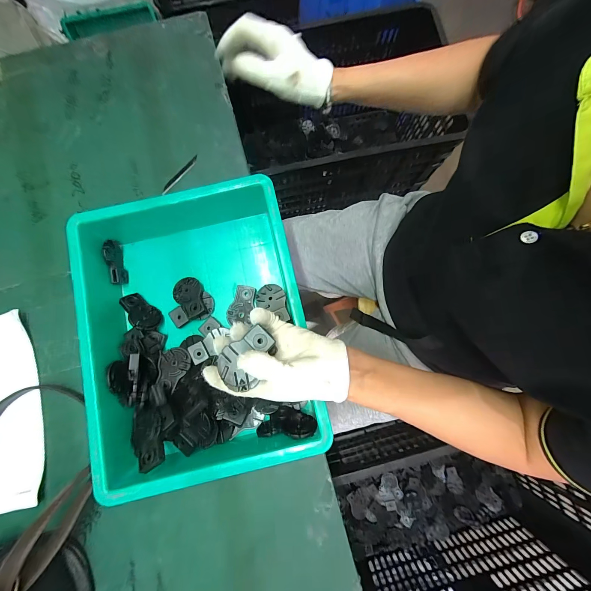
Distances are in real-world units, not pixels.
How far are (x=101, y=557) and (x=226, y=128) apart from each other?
2.075 ft

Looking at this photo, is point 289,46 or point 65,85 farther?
point 65,85

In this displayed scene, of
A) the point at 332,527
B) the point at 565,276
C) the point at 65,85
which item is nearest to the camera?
the point at 565,276

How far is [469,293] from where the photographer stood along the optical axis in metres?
0.26

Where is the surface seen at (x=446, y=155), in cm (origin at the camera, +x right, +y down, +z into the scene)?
(35.8, -33.2, 66.5)

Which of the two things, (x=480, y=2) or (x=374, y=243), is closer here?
(x=374, y=243)

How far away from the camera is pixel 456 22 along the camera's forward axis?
1282mm

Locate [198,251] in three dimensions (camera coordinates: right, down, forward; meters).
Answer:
(-0.150, -0.068, 0.431)

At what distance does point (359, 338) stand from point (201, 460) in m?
0.33

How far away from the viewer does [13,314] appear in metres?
0.41

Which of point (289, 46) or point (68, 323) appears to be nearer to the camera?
point (289, 46)

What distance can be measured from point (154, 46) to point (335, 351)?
0.59 m

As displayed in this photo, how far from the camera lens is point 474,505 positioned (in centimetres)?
73.2

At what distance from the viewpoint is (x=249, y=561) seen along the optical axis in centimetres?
35.8

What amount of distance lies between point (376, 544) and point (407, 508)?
0.435 feet

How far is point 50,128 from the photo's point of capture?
18.29 inches

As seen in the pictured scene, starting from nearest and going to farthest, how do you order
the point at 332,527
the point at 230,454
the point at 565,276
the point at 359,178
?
the point at 565,276 < the point at 230,454 < the point at 332,527 < the point at 359,178

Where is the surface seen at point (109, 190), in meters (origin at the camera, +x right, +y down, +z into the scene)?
(-0.298, -0.168, 0.450)

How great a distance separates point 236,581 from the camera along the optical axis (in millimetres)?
354

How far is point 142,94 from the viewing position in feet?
1.52

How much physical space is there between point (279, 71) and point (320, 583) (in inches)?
25.02

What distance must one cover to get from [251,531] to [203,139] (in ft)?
1.87

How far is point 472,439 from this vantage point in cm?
29.9
